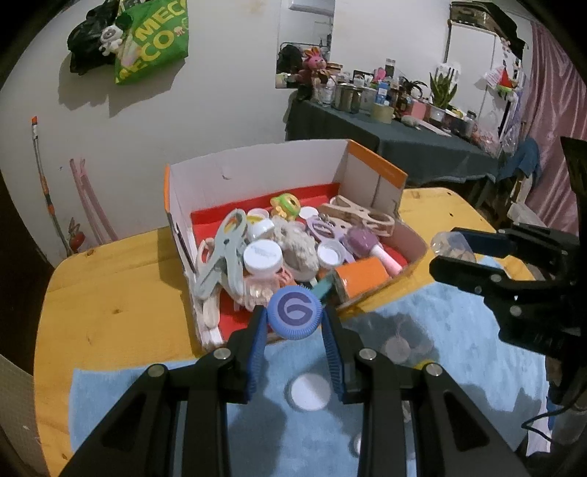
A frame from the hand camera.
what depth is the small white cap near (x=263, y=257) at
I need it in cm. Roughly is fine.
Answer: Roughly 22 centimeters from the viewpoint.
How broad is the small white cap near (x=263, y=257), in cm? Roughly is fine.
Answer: About 4 centimeters.
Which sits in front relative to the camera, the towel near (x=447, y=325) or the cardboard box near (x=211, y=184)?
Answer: Going with the towel.
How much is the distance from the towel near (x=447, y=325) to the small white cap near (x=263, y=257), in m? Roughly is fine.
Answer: It comes to 0.24 meters.
